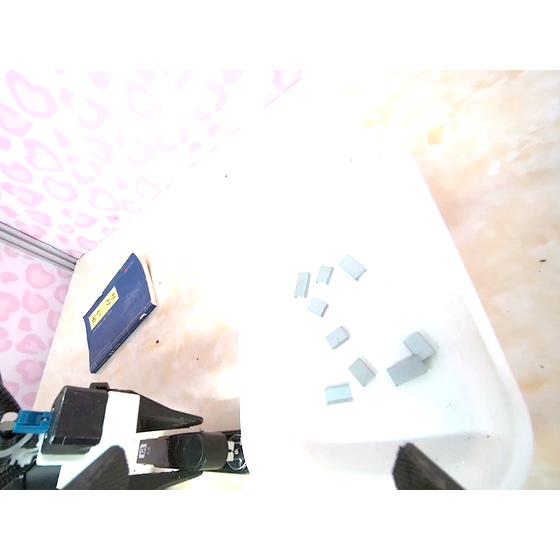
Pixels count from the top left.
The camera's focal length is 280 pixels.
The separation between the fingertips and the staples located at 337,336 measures 17.0 cm.
